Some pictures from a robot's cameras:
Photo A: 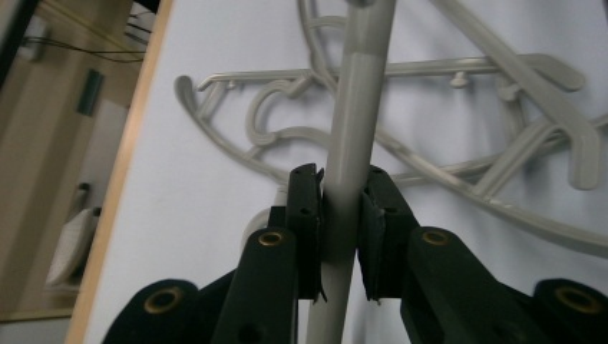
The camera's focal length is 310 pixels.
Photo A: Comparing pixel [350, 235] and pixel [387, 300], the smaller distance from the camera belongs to pixel [350, 235].
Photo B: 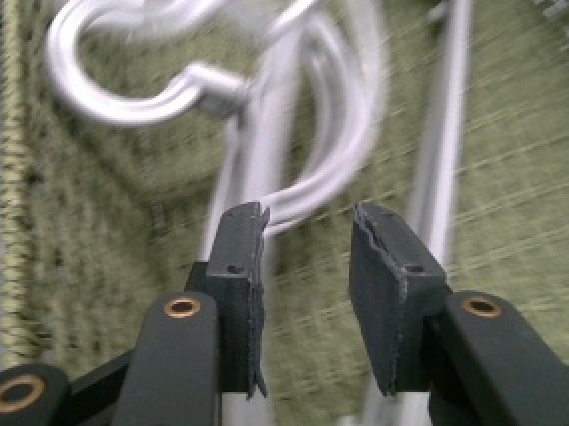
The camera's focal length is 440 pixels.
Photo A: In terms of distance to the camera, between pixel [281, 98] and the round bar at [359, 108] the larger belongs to pixel [281, 98].
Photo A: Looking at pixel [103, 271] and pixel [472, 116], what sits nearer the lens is pixel [472, 116].
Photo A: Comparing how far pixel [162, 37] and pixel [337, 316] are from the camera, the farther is pixel [162, 37].
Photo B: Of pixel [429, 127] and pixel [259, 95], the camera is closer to pixel [259, 95].
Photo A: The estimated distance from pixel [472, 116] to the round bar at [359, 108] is 14.3 centimetres.
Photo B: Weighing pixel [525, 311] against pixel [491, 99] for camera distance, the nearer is pixel [525, 311].
